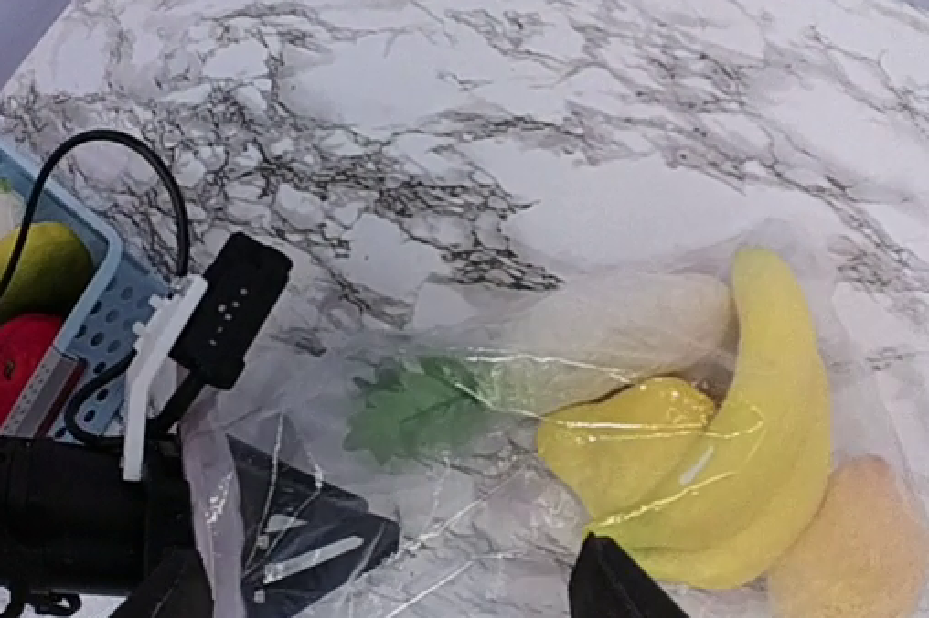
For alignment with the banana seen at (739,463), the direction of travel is right.
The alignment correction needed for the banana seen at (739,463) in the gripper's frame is 5 in to the right and 2 in down.
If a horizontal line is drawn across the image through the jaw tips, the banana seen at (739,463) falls above it.
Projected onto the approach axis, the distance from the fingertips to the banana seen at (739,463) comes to 3 in.
